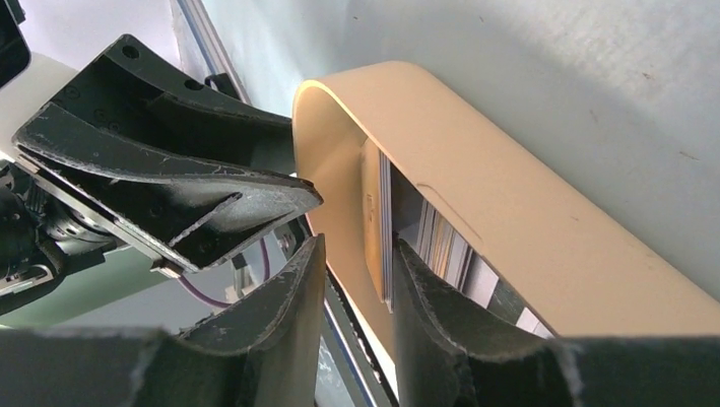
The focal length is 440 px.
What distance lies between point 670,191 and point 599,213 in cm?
1.6

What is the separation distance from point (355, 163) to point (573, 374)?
0.18 metres

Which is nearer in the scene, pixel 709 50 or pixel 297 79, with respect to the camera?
pixel 709 50

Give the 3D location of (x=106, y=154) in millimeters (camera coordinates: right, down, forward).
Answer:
(-108, -21, 185)

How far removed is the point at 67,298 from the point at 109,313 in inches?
7.60

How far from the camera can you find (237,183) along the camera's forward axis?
0.619ft

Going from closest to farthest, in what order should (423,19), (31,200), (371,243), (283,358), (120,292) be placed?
1. (283,358)
2. (423,19)
3. (371,243)
4. (31,200)
5. (120,292)

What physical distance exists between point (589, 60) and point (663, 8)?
1.9 cm

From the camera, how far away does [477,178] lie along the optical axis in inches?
4.54

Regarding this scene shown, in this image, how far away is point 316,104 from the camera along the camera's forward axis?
17.2 cm

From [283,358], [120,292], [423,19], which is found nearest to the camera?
[283,358]

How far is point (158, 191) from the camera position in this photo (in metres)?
0.20

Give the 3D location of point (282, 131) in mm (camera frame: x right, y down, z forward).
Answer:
(-37, -35, 210)

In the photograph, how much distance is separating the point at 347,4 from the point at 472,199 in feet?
0.42

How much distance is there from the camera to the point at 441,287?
98 mm

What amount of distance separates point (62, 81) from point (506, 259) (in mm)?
223

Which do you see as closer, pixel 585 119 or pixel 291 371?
pixel 291 371

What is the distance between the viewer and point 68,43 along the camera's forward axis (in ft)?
1.89

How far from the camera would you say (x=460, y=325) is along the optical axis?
3.02 inches

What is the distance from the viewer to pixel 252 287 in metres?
0.92

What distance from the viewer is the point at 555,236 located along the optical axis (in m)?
0.10

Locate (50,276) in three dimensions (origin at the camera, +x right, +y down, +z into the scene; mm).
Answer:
(-185, 44, 260)

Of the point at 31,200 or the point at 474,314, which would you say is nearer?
the point at 474,314
